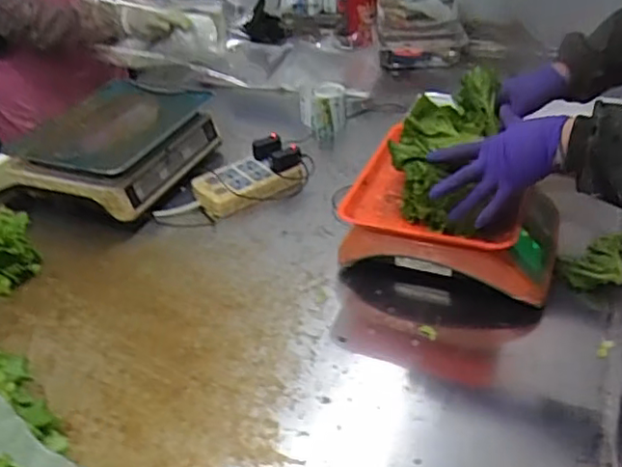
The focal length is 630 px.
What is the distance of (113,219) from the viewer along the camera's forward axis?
40.82 inches

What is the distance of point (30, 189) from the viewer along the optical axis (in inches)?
41.76

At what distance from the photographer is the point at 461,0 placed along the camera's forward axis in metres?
1.459

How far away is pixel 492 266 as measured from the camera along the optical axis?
79.6 centimetres

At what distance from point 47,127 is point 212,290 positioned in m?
0.452

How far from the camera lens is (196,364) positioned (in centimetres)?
79.2

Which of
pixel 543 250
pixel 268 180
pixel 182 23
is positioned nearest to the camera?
pixel 543 250

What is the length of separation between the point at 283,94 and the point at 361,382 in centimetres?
87.6

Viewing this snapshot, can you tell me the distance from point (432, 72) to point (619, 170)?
3.147 ft

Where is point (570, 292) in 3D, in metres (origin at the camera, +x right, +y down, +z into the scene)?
(0.358, 0.082, 0.857)

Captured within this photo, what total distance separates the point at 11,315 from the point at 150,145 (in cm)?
34.1

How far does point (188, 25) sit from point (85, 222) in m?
0.462

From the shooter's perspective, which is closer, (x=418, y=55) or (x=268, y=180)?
(x=268, y=180)

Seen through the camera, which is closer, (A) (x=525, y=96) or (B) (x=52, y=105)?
(A) (x=525, y=96)

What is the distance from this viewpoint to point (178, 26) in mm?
1264

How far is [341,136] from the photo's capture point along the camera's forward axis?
1.274m

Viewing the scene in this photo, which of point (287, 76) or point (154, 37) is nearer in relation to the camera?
point (154, 37)

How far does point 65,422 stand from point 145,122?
0.572 metres

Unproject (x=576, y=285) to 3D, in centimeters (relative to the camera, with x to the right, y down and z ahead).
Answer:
(36.7, 7.1, 85.9)

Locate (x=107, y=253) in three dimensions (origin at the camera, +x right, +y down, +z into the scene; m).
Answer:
(-0.318, 0.031, 0.986)

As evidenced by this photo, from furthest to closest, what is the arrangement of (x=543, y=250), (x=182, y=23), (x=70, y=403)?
1. (x=182, y=23)
2. (x=543, y=250)
3. (x=70, y=403)

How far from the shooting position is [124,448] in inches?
27.63

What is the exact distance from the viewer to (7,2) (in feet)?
4.052
